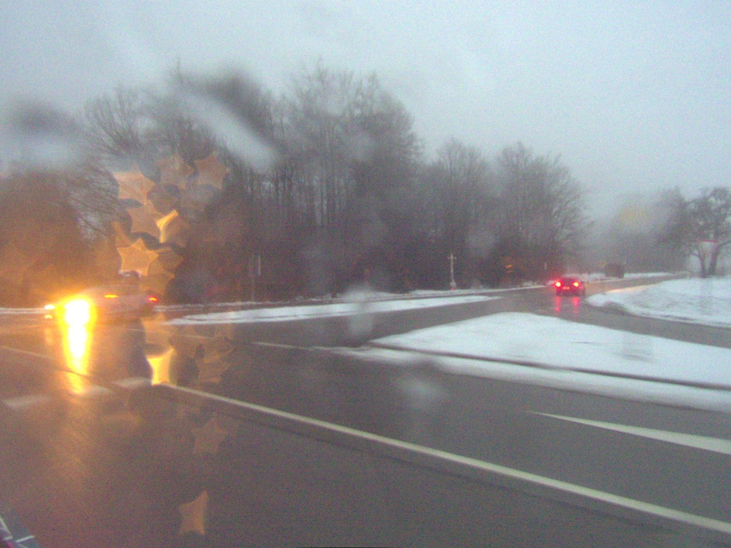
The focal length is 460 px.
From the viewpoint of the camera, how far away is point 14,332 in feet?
45.4

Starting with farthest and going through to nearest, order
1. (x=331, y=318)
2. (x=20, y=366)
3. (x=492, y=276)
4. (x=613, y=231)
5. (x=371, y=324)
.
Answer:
(x=492, y=276) → (x=613, y=231) → (x=331, y=318) → (x=371, y=324) → (x=20, y=366)

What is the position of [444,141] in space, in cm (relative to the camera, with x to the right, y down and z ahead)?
(30, -50, 177)

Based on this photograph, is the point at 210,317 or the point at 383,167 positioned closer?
the point at 383,167

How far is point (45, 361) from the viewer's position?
851cm

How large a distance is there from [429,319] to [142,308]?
449 inches

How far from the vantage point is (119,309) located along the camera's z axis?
55.8 feet

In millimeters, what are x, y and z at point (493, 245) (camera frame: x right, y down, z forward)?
(15982, -3538, 57654)

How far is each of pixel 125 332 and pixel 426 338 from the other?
9.25 metres

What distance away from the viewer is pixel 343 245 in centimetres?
4338

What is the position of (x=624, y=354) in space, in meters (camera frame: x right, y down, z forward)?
(4.32, 1.30, 7.79)

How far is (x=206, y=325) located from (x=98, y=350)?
5.83 m

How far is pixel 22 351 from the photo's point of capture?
9.59 m

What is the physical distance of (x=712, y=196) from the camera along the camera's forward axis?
690 inches

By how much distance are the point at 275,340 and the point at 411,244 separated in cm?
3749

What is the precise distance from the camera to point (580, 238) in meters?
35.9

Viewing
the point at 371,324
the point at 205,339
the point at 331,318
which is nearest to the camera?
the point at 205,339

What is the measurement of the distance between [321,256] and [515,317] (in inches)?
1173

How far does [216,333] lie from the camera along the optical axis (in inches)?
522

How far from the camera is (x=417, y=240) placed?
4813cm

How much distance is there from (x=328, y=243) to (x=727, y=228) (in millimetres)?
33867

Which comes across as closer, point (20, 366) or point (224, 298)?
point (20, 366)

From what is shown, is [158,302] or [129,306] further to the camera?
[158,302]
